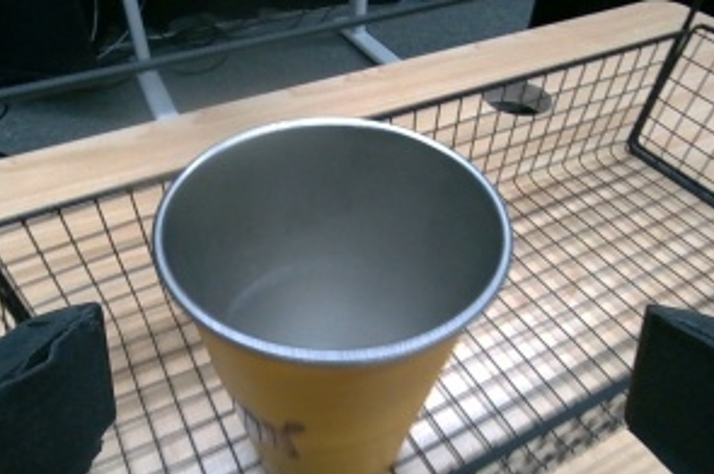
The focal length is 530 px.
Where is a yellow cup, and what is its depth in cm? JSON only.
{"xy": [335, 226], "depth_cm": 17.3}
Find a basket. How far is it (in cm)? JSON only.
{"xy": [652, 160], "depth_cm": 32.6}
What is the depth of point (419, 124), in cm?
35.7
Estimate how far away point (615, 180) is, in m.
0.318
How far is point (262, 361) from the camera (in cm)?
11.5
